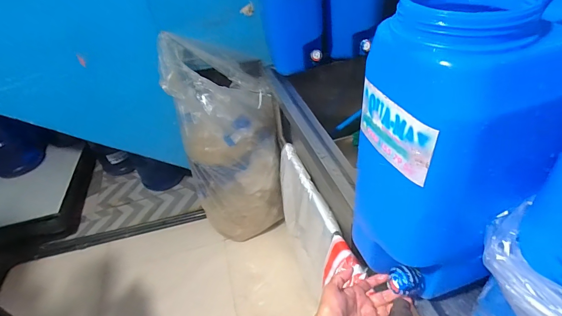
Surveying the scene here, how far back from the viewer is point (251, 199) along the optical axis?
1.495 meters

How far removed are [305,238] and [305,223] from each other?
0.062 m

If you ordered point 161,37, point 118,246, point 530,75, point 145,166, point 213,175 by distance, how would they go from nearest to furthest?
point 530,75, point 161,37, point 213,175, point 118,246, point 145,166

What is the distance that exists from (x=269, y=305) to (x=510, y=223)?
4.015 ft

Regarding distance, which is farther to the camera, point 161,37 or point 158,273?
point 158,273

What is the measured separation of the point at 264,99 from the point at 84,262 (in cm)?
129.8

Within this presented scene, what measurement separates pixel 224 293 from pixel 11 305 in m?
0.947

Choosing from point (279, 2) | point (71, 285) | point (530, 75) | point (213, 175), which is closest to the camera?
point (530, 75)

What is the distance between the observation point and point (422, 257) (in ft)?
1.375

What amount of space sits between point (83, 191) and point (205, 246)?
91.0cm

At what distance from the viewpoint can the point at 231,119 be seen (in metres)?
1.203

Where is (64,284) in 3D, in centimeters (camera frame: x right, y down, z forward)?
(-105.7, 61.6, 159.6)

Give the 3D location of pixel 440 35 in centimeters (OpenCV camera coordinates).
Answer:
(13.3, -10.3, 27.3)

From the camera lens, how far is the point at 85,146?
209.2 centimetres

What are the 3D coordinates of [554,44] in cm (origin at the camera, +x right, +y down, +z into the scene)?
(23.1, -9.6, 27.7)

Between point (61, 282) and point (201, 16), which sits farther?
point (61, 282)

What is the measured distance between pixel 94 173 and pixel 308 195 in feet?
5.586

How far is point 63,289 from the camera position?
5.158 feet

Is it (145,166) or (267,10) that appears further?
(145,166)

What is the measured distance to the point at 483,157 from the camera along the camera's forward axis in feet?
0.998

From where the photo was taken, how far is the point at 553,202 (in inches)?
11.32

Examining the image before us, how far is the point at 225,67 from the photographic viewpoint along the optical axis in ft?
4.304

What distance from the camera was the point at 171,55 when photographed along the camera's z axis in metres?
1.231
